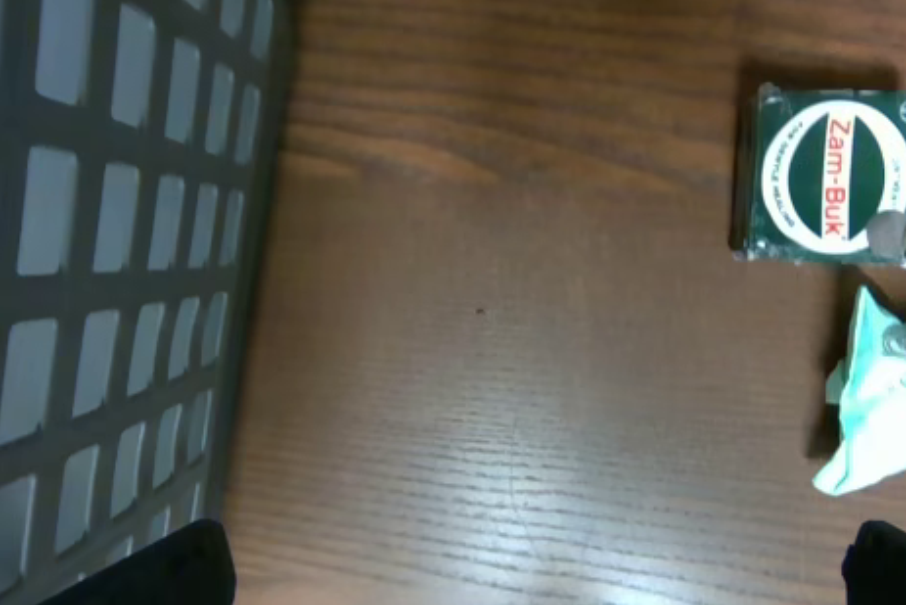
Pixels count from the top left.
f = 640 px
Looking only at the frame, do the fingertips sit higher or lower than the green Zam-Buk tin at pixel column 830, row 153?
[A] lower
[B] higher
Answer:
A
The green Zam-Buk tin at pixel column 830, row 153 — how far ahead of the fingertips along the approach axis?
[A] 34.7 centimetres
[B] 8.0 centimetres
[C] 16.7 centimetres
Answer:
C
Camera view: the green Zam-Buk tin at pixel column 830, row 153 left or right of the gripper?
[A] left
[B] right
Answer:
B
